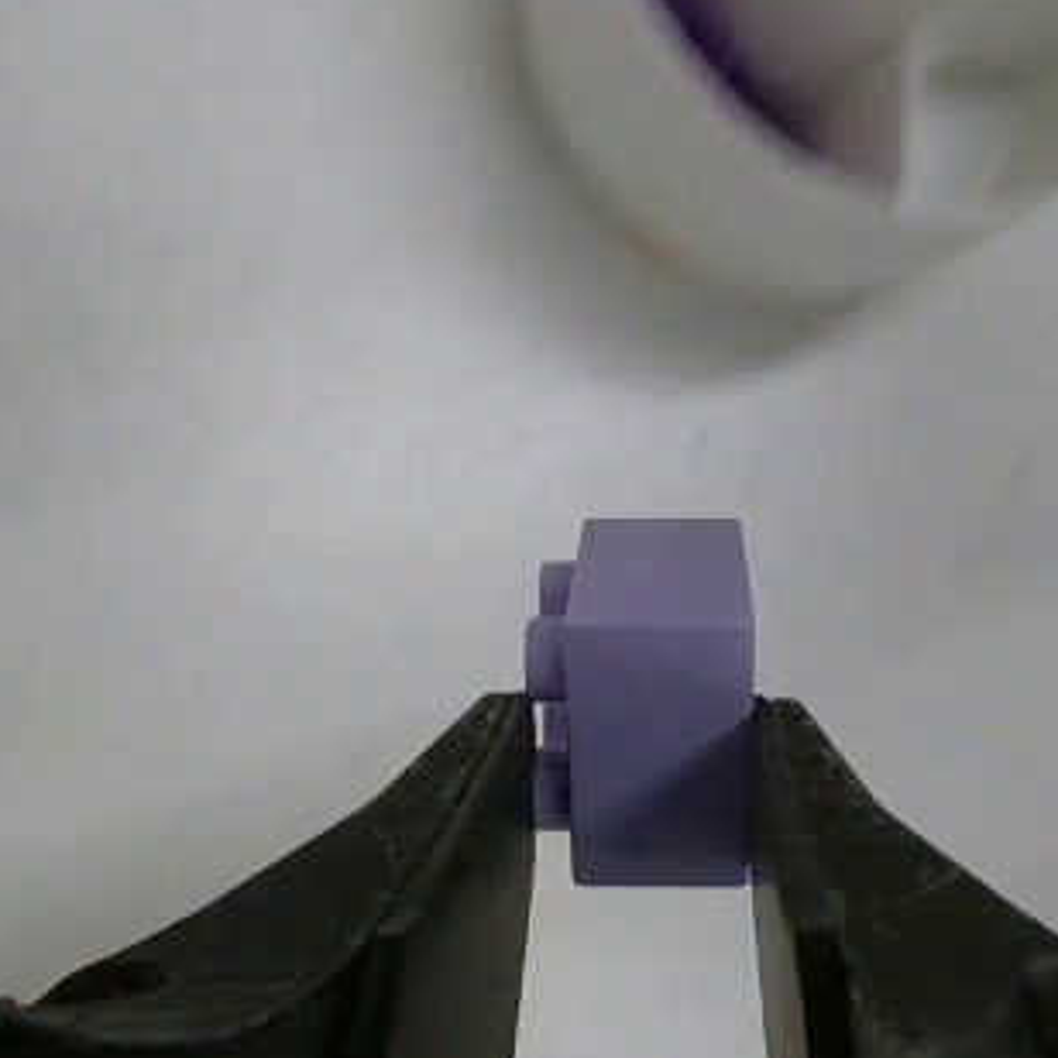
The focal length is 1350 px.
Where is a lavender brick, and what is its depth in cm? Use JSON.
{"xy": [657, 695], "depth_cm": 13.8}
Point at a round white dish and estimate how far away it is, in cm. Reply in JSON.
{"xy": [712, 200], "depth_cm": 31.5}
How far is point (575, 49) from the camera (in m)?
0.311
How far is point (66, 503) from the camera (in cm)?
31.5
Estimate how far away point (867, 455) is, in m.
0.388
